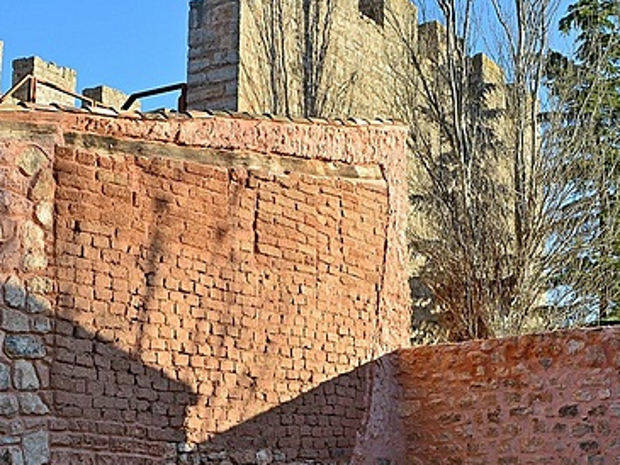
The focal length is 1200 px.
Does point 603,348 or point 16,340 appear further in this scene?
point 603,348

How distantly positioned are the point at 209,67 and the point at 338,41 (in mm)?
2230

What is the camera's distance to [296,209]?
1013 centimetres

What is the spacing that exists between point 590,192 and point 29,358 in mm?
8937

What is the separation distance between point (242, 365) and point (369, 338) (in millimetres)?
1727

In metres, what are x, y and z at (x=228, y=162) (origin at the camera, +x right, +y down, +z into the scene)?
(-0.65, -0.56, 9.57)

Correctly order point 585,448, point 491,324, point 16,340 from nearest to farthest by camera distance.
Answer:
point 16,340
point 585,448
point 491,324

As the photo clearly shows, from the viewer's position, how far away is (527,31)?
49.0ft

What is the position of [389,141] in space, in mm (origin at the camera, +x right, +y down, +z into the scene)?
(743, -845, 11212)

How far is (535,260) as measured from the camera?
47.1 ft

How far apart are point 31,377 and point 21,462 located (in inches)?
22.1

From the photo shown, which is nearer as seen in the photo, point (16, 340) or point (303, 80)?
point (16, 340)

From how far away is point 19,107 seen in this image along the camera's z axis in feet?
27.2

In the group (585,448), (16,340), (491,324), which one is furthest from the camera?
(491,324)

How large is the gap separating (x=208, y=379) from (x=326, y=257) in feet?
5.90

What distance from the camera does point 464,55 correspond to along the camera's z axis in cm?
1519

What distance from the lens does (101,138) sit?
8.68 m

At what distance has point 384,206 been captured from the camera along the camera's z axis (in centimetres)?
1106

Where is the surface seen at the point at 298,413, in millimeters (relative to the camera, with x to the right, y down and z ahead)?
(-98, 1492, 9903)

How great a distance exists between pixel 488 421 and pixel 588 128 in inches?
226

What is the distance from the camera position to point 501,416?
10.6 meters

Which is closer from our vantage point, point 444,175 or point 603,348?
point 603,348

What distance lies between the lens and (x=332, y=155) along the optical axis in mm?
10573
